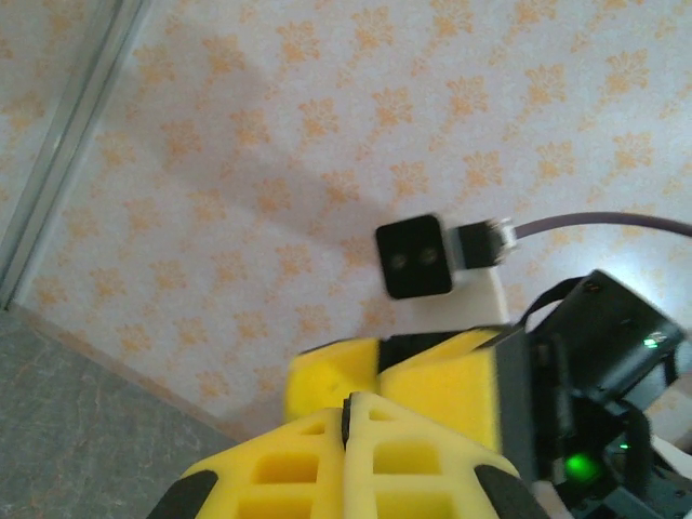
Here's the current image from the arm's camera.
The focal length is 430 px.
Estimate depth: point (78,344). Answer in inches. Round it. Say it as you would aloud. twenty-six inches
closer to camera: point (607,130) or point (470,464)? point (470,464)
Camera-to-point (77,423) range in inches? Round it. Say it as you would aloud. twenty-one inches
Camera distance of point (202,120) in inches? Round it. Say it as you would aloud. twenty-two inches
